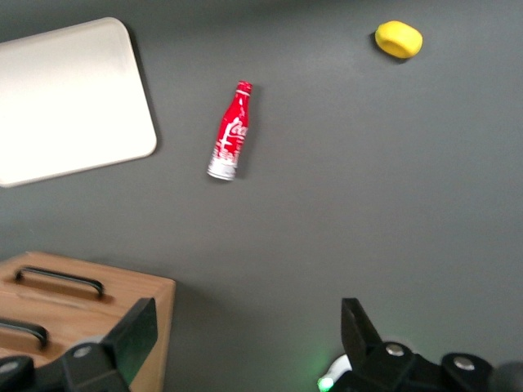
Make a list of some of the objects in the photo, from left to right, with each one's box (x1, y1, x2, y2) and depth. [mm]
1. white tray: [0, 18, 156, 187]; 625 mm
2. wooden drawer box: [0, 252, 175, 392]; 497 mm
3. red coca-cola bottle: [208, 81, 252, 180]; 587 mm
4. yellow lemon: [375, 20, 422, 59]; 549 mm

